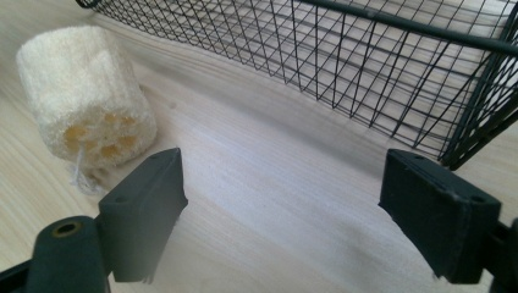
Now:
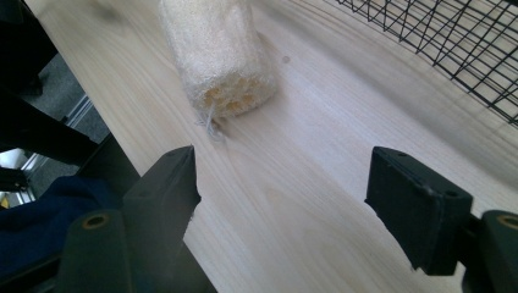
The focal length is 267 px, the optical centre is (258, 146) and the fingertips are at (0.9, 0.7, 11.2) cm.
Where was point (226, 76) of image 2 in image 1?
[86, 111]
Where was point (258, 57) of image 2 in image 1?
[128, 94]
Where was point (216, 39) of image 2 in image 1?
[76, 77]
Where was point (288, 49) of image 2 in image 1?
[175, 96]
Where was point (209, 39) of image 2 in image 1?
[67, 77]
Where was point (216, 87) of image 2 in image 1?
[77, 125]
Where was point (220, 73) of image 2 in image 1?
[78, 108]
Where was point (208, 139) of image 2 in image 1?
[84, 197]
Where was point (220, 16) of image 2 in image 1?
[84, 58]
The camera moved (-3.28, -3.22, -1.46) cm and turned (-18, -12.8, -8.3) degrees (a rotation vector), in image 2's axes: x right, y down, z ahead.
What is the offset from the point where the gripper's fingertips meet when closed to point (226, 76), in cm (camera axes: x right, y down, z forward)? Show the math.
Match in image 1: (86, 111)
Lens distortion: small
Without the rotation = (86, 111) rotated by (18, 12.8, 8.3) degrees = (161, 7)
Disparity in y = 7 − 76 = -69 px
Pixels from centre = 7 − 146 = -139 px
Depth = (focal length × move down − pixels from centre × move ahead) ÷ disparity = (267 × (-3.22) − (-139) × (-1.46)) ÷ (-69) = (-859.74 − 202.94) ÷ (-69) = -1062.68 ÷ (-69) = 15.4 cm
Right of the camera = (x − centre x) × depth ÷ focal length = (226 − 258) × 15.4 ÷ 267 = -1.8 cm
Down from the camera = (y − centre y) × depth ÷ focal length = (76 − 146) × 15.4 ÷ 267 = -4.0 cm
From the fingertips = (right, down, depth) − fingertips = (-1.8, -4.0, 15.4) − (0.9, 0.7, 11.2) = (-2.7, -4.7, 4.2) cm
Between the fingers? no
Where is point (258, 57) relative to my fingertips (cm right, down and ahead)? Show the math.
Match in image 1: (128, 94)
Lens distortion: small
Without the rotation = (128, 94) rotated by (18, 12.8, 8.3) degrees = (200, -9)
Disparity in y = -9 − 57 = -66 px
Pixels from centre = -9 − 146 = -155 px
Depth = (focal length × move down − pixels from centre × move ahead) ÷ disparity = (267 × (-3.22) − (-155) × (-1.46)) ÷ (-66) = (-859.74 − 226.3) ÷ (-66) = -1086.04 ÷ (-66) = 16.5 cm
Right of the camera = (x − centre x) × depth ÷ focal length = (258 − 258) × 16.5 ÷ 267 = 0.0 cm
Down from the camera = (y − centre y) × depth ÷ focal length = (57 − 146) × 16.5 ÷ 267 = -5.5 cm
From the fingertips = (right, down, depth) − fingertips = (0.0, -5.5, 16.5) − (0.9, 0.7, 11.2) = (-0.9, -6.2, 5.3) cm
Between the fingers? no
